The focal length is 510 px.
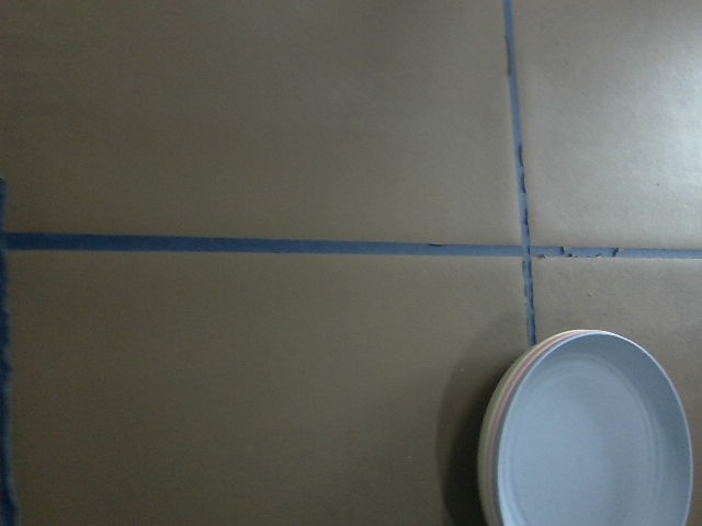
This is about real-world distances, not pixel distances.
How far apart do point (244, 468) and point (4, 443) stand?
5.52 inches

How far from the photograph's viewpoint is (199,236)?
13.36 inches

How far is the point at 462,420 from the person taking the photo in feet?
1.385

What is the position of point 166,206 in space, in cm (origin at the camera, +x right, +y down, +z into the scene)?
(-12.0, -3.9, 33.2)

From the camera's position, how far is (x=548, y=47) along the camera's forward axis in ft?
1.631

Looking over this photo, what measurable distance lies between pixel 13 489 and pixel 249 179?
23.3cm

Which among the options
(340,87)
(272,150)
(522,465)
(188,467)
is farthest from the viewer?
(522,465)

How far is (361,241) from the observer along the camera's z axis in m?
0.393

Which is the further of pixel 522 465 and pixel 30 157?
pixel 522 465

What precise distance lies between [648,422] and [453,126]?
338 millimetres

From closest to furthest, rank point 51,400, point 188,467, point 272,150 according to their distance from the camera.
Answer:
point 51,400, point 188,467, point 272,150

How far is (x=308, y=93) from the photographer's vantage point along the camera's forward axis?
0.382 m

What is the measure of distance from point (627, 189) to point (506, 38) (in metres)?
0.205

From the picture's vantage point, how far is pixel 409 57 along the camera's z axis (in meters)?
0.424

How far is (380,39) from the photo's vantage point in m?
0.412

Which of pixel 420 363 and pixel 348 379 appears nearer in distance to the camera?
pixel 348 379

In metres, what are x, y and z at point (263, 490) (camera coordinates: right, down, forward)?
(-0.060, 0.153, 0.347)

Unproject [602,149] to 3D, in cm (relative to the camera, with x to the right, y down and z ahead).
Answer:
(25.7, -11.9, 52.1)

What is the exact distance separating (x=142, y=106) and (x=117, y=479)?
0.766 ft

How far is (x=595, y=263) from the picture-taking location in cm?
50.5

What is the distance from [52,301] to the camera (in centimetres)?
30.1

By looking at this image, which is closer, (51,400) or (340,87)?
(51,400)

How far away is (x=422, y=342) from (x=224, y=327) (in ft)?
0.524
